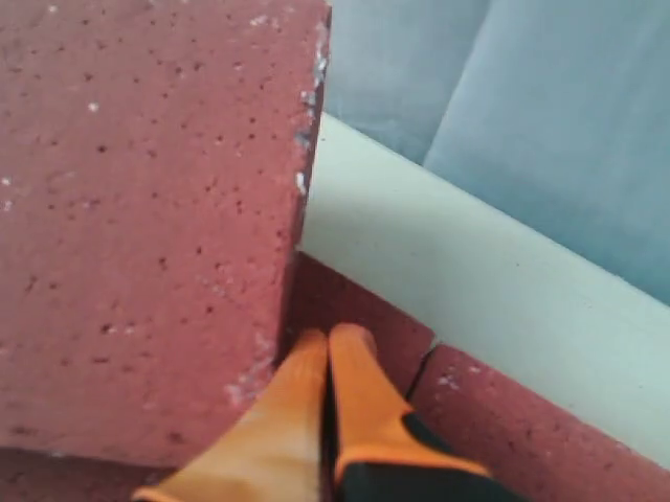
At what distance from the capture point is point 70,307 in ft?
0.324

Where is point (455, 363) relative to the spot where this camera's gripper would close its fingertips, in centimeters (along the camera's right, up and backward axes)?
(3.6, -0.7, -2.9)

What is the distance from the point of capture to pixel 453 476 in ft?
0.211

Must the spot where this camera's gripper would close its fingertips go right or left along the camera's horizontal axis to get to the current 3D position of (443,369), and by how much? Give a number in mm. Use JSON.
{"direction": "right", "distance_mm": 32}

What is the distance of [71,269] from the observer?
0.099 metres

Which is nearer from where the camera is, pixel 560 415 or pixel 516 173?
pixel 560 415

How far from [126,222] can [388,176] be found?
0.144 m

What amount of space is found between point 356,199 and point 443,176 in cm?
6.4

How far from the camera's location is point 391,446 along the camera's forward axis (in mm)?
72

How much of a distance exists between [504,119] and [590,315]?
0.339ft

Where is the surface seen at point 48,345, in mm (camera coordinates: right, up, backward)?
(-54, -22, -98)

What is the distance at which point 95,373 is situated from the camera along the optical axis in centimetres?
9.8

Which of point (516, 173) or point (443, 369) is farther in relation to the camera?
point (516, 173)

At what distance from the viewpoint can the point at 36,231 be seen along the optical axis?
0.100 metres

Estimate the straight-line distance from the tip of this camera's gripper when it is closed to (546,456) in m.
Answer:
0.070

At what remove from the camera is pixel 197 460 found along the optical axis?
0.067 metres

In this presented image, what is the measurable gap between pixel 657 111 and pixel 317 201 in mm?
143

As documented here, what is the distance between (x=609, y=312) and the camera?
0.689ft

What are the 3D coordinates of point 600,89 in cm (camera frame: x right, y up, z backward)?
(11.3, 5.9, -22.0)

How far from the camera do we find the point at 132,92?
104 mm

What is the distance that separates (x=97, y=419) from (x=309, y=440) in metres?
0.049

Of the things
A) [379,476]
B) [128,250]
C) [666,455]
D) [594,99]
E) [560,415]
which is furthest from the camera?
[594,99]

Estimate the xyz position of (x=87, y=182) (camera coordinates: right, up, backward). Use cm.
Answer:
(-4.8, 0.9, -10.1)

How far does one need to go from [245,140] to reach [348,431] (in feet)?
0.192

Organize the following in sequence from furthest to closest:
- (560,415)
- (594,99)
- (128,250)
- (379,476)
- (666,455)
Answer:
1. (594,99)
2. (666,455)
3. (560,415)
4. (128,250)
5. (379,476)

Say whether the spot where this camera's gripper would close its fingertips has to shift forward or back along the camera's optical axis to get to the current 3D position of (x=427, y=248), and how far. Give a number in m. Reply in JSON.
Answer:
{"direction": "forward", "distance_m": 0.092}
